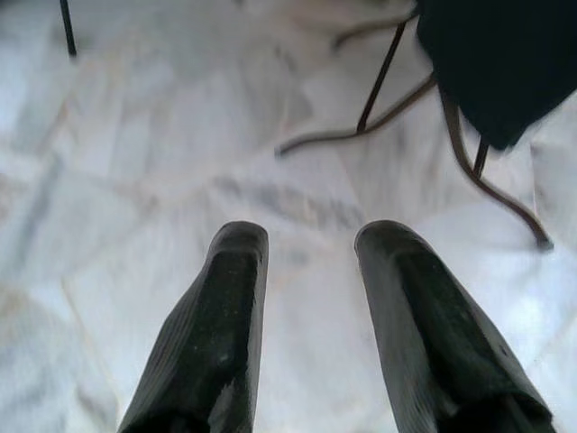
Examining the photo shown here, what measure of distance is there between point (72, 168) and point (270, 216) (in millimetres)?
531

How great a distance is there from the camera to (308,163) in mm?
864

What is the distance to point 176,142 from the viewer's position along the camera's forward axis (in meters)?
0.920

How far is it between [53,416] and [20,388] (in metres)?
0.098

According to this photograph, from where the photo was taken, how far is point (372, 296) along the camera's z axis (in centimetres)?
9.0

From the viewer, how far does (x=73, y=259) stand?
821 mm

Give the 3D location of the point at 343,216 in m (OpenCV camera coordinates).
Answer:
(0.110, 0.003, 0.803)

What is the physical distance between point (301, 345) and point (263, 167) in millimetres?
409

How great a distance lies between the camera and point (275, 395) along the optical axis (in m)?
0.663

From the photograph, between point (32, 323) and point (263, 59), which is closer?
point (32, 323)

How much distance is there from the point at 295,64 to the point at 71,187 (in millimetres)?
657

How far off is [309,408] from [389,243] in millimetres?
660

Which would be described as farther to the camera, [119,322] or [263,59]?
[263,59]

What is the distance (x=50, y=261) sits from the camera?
2.704 feet

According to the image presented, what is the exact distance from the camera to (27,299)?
796 mm

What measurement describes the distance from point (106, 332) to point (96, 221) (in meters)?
0.261

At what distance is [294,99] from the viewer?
0.945 metres

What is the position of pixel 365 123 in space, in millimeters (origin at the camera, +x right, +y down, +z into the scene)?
(176, -227, 898)

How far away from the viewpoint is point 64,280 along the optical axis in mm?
804

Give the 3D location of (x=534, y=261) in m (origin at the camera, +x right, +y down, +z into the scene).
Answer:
(0.484, 0.092, 0.734)
